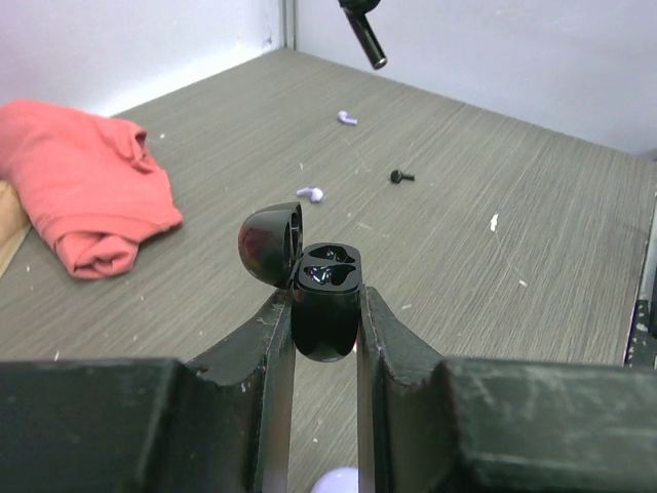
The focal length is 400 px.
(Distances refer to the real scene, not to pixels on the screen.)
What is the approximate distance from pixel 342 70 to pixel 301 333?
2.436 feet

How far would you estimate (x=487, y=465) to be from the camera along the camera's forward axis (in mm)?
34

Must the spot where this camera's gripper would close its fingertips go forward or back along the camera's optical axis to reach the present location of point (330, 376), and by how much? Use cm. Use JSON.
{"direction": "forward", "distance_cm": 16.6}

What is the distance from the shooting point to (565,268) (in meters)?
0.41

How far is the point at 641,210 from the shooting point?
1.598 feet

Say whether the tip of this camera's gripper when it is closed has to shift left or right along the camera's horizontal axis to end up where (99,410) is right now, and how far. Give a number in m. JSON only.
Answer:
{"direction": "left", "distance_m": 0.016}

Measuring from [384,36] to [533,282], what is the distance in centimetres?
56.5

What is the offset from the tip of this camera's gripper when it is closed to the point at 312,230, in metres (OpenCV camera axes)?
(-0.015, -0.036, 0.285)

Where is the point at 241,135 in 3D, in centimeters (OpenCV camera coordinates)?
(-12.4, -16.1, 57.4)

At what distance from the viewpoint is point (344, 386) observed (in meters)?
0.31

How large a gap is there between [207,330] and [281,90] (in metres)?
0.48

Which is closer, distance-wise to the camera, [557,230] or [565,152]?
[557,230]

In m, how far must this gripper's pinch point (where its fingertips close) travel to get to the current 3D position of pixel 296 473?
0.18

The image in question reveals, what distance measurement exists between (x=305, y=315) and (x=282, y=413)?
2.6 centimetres

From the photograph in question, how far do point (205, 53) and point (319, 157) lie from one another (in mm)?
363

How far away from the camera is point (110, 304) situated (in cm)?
35.5

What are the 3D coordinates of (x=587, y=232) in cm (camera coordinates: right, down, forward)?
(29.4, -1.8, 45.3)

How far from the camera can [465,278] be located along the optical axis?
1.295ft

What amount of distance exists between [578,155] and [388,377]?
2.082ft

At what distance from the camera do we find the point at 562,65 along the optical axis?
615mm

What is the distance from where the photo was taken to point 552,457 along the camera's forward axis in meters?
0.03

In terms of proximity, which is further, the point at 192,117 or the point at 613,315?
the point at 192,117

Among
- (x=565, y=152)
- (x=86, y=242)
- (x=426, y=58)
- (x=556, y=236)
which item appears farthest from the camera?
(x=426, y=58)

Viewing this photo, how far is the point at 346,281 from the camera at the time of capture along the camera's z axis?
0.12m

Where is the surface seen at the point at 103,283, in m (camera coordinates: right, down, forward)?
(-0.209, 0.033, 0.371)

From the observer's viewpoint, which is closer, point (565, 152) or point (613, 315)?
point (613, 315)

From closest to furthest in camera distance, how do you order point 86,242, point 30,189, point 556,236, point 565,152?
1. point 86,242
2. point 30,189
3. point 556,236
4. point 565,152
